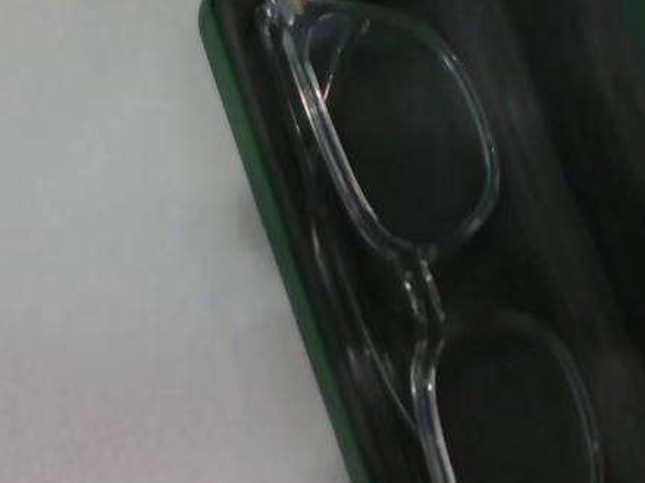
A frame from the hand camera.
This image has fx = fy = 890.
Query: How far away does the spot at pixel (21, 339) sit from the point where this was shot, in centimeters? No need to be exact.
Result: Somewhere near 19 cm.
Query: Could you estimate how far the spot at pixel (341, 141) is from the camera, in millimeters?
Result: The spot at pixel (341, 141) sits about 198 mm away.
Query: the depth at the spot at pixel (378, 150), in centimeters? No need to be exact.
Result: The camera is 20 cm from the spot at pixel (378, 150).
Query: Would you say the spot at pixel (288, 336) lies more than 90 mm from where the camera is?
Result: Yep
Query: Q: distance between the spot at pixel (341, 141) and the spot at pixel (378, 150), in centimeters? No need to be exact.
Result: Straight line: 1 cm.
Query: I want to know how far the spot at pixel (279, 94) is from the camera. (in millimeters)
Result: That's 195 mm.
